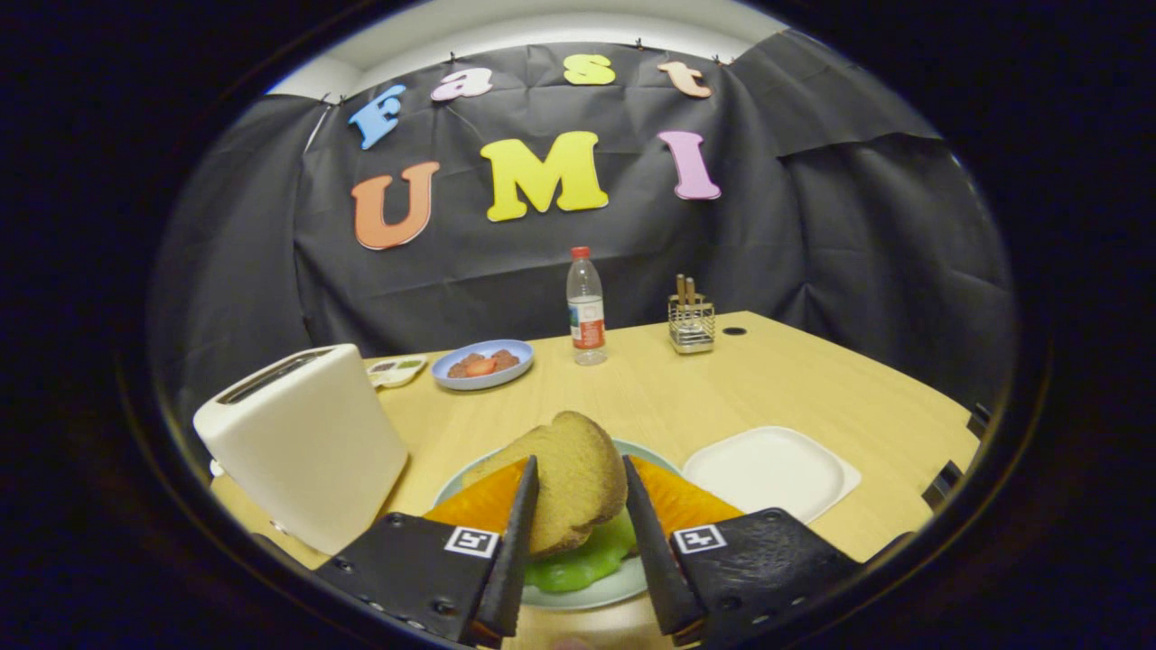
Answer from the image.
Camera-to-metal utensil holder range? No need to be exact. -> 54 centimeters.
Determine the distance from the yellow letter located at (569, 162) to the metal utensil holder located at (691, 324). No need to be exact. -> 67 centimeters.
